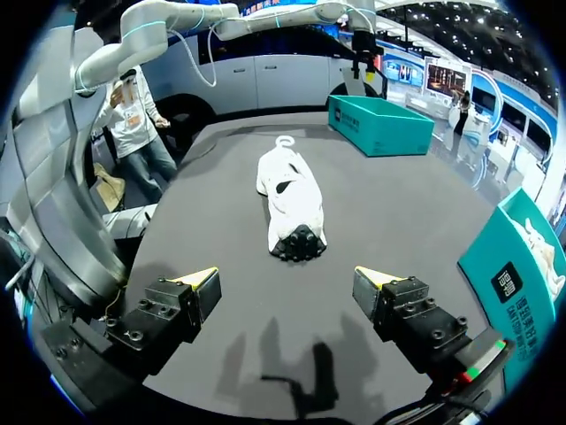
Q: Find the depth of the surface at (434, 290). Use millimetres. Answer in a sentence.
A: Judging by eye, the surface at (434, 290) is 205 mm from the camera.
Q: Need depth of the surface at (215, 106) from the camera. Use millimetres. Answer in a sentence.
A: From where the picture was taken, the surface at (215, 106) is about 2242 mm away.
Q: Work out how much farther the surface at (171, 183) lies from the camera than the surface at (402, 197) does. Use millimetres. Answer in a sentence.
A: The distance from the camera to the surface at (171, 183) exceeds that to the surface at (402, 197) by 98 mm.
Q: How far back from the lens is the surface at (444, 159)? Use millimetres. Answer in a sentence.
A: The camera sees the surface at (444, 159) at a depth of 550 mm.
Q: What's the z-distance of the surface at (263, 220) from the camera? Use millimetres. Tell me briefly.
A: The surface at (263, 220) is at a depth of 354 mm.
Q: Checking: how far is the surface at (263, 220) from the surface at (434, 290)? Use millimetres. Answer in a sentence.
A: The segment joining the surface at (263, 220) and the surface at (434, 290) has a length of 334 mm.
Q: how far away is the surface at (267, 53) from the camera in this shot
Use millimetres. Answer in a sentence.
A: The estimated depth of the surface at (267, 53) from the camera is 1938 mm.
